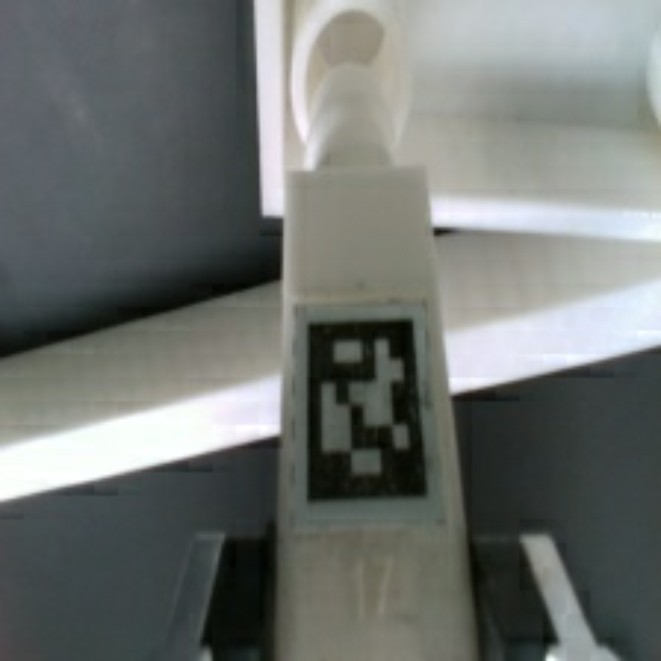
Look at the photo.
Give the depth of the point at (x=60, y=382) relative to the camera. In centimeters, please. That's 20cm.
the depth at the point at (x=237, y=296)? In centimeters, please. Maybe 20cm.
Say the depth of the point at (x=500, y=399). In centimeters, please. Depth: 23cm.
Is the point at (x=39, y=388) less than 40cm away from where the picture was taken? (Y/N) Y
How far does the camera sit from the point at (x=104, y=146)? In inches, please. The point at (x=104, y=146) sits about 7in away.
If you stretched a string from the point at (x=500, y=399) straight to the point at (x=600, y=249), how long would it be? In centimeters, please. Estimated: 8cm.
